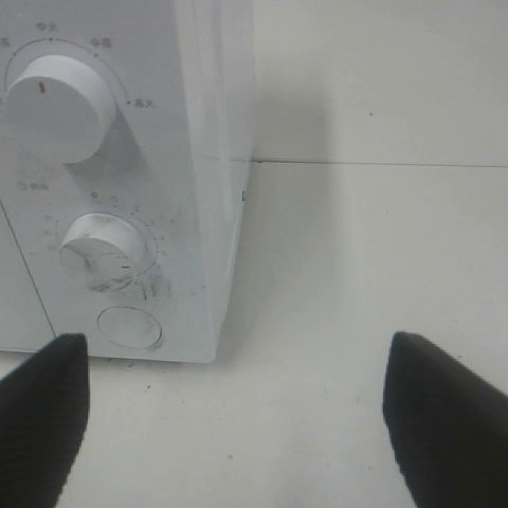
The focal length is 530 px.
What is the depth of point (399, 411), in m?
0.112
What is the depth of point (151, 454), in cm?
28.6
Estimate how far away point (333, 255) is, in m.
0.405
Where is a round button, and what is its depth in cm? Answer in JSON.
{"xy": [130, 327], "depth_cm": 29.3}
